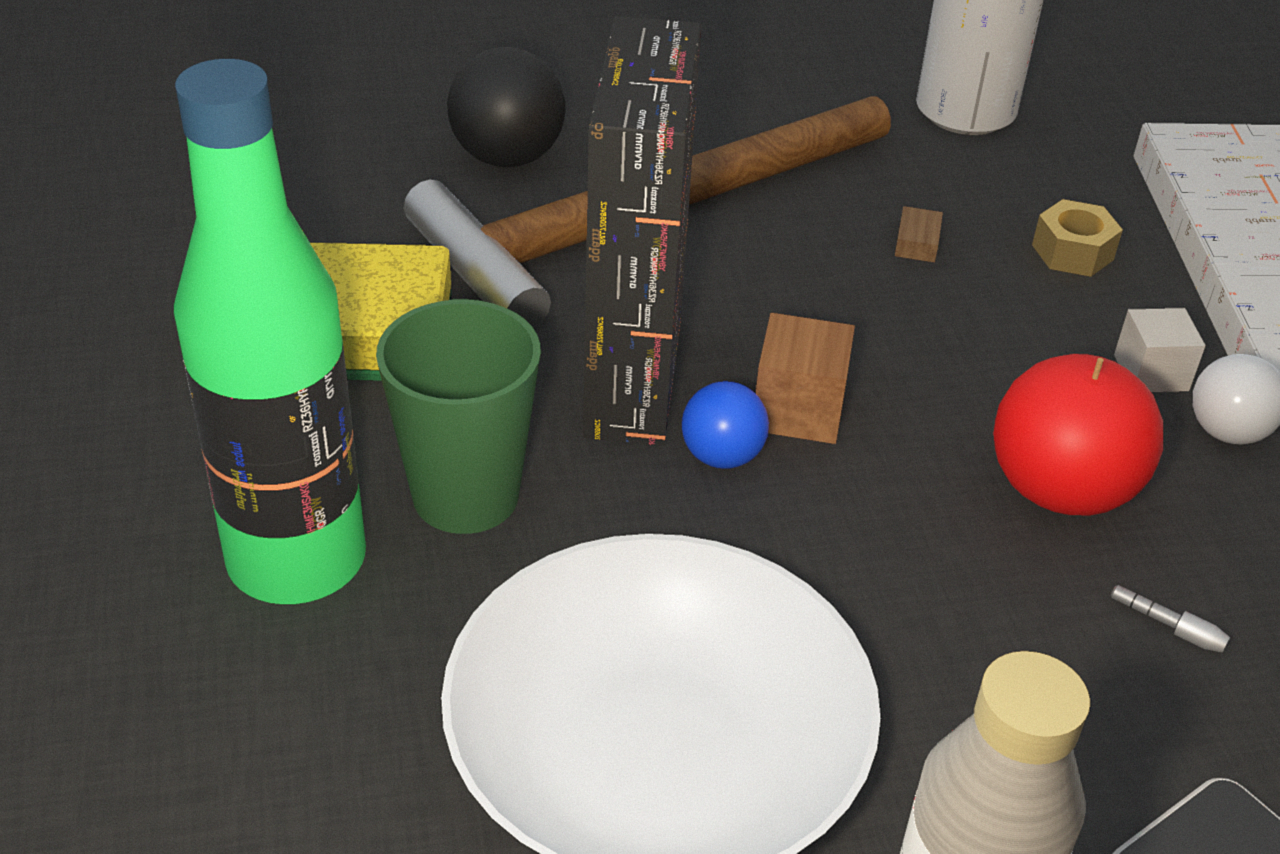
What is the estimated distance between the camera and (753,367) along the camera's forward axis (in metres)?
0.79

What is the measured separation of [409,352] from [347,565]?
9.5 centimetres

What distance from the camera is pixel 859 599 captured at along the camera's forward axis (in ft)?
2.24

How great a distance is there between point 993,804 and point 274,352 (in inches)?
11.67

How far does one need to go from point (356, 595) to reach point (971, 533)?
273mm

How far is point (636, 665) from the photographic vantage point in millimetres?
646

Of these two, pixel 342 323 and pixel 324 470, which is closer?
pixel 324 470

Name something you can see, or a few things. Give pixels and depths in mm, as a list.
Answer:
- cup [461,436]: 652 mm
- hammer [565,220]: 842 mm

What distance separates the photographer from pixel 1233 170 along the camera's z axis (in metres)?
0.90

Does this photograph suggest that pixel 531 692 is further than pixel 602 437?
No

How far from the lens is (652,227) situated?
2.180ft

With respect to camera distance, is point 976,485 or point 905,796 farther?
point 976,485

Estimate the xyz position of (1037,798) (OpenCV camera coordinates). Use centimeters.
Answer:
(11.4, 10.6, 45.6)

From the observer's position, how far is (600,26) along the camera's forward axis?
3.417 ft

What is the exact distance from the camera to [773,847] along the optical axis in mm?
564

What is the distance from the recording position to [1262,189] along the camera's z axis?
0.89 m

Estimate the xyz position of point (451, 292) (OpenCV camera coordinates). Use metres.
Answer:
(-0.098, -0.070, 0.829)

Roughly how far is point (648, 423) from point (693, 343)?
0.08m
